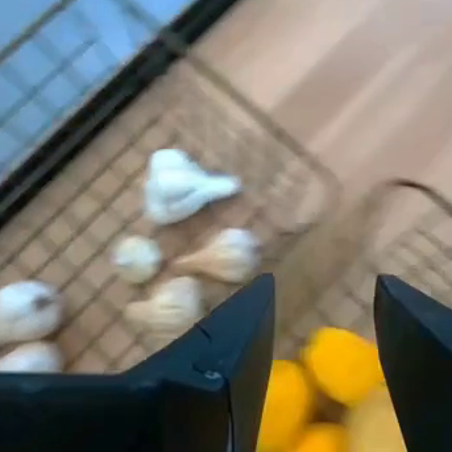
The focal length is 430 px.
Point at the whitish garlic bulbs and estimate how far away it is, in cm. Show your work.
Pixel: (185, 185)
Edges: (145, 187), (240, 187)
Span in pixels = 240 - 145 = 95 px
Actual span ≈ 7.5 cm
Distance = focal length * actual span / span in pixels = 430 * 7.5 / 95 = 33.9 cm
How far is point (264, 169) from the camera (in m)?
0.38
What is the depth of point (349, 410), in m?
0.29
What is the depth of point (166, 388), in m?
0.04
